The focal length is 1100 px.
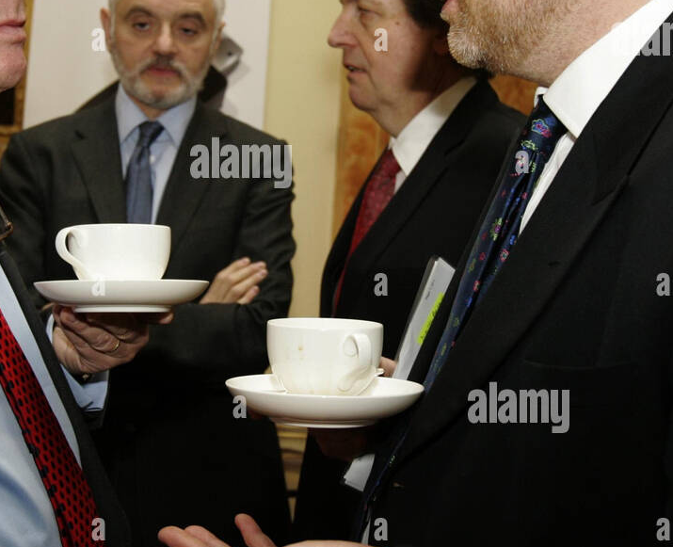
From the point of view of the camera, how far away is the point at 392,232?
269 cm

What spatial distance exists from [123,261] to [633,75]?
2.90ft

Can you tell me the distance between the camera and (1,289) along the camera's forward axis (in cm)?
192

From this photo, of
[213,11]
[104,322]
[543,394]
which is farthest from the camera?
[213,11]

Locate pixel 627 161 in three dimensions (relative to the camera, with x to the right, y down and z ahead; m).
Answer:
(0.37, -0.15, 1.45)

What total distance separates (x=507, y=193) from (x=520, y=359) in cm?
32

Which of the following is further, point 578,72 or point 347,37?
point 347,37

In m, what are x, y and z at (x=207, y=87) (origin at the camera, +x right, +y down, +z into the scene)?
(-0.53, -0.77, 4.46)

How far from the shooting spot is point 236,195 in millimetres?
3221

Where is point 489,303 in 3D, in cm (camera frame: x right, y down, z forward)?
(21, 4, 151)

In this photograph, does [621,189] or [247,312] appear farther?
[247,312]

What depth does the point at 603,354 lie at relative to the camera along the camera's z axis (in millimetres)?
1387

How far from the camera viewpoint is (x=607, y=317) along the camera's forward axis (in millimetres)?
1406

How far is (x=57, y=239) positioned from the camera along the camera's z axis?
1.81 meters

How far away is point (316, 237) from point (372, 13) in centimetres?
201

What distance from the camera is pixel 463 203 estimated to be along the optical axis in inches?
105

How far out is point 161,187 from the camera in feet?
10.7

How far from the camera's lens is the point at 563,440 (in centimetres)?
142

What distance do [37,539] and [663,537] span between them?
909 millimetres

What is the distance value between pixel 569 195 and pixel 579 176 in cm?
3

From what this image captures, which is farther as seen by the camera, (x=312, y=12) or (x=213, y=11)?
(x=312, y=12)

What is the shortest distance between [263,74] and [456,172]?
1.98 m

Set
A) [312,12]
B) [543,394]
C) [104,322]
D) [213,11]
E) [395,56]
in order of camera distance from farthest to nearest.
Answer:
[312,12]
[213,11]
[395,56]
[104,322]
[543,394]
